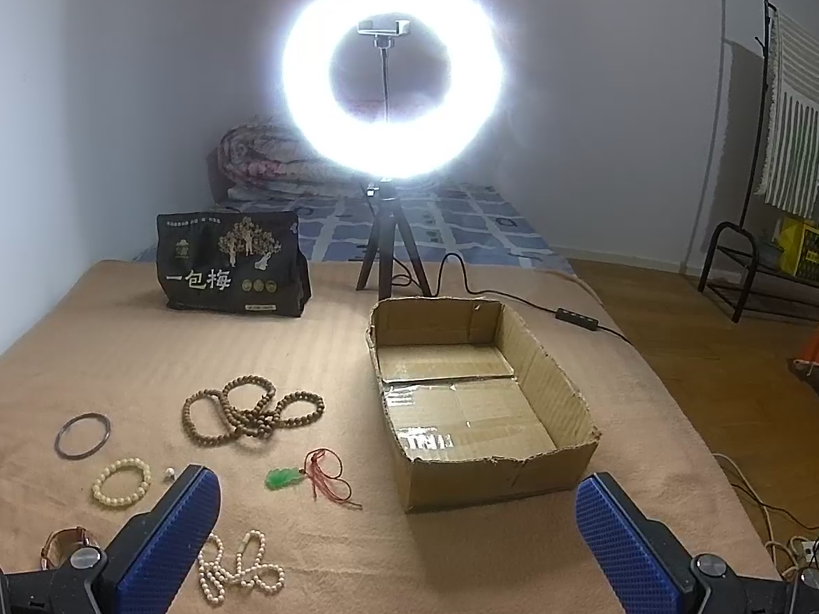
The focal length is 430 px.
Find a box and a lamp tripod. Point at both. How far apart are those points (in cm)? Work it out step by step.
Box: at (486, 420), depth: about 42.1 cm
Lamp tripod: at (384, 200), depth: about 56.9 cm
Difference in the image plane: about 29.4 cm
Depth difference = 56.9 - 42.1 = 14.8 cm
Straight-line distance = sqrt(difference in the image plane^2 + depth difference^2) = sqrt(29.4^2 + 14.8^2) = 32.9 cm
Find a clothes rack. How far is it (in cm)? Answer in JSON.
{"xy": [741, 260], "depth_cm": 144.8}
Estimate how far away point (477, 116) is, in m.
0.478
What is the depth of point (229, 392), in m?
0.448
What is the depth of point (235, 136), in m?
1.169
